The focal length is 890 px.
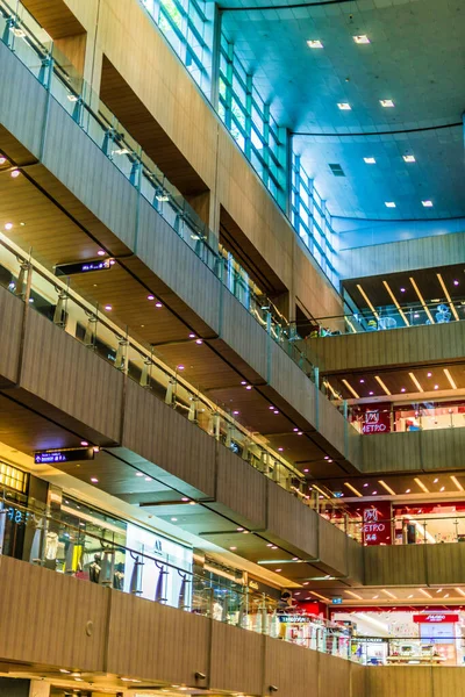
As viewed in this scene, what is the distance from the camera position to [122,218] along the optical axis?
736 inches

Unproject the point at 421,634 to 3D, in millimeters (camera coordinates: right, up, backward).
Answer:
(6154, -9335, -29078)

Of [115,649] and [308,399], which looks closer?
[115,649]

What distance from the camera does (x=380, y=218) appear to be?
1740 inches

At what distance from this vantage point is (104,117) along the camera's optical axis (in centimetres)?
1802

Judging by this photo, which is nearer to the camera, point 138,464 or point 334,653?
point 138,464

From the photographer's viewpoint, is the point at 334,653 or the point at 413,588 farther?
the point at 413,588

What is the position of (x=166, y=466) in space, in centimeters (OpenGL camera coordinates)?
(-145, -260, -1969)

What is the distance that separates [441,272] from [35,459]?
2665 cm

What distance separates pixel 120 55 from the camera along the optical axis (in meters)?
22.8

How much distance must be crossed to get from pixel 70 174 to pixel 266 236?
17.3 m

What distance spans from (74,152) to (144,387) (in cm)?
518

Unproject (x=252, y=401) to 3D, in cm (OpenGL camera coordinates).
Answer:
(64, -166, -2800)

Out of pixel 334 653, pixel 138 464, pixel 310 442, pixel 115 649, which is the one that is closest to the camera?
pixel 115 649

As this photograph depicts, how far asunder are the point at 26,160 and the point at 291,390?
14.4 meters

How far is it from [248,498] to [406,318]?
1323 cm

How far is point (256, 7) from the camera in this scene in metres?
30.2

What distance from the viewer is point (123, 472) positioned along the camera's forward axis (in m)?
19.8

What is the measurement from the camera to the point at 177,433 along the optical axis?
20344mm

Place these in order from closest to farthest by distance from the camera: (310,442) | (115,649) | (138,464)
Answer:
(115,649) → (138,464) → (310,442)

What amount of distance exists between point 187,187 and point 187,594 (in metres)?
13.7

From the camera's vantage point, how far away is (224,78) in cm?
3297

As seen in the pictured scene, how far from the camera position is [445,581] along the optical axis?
3148cm
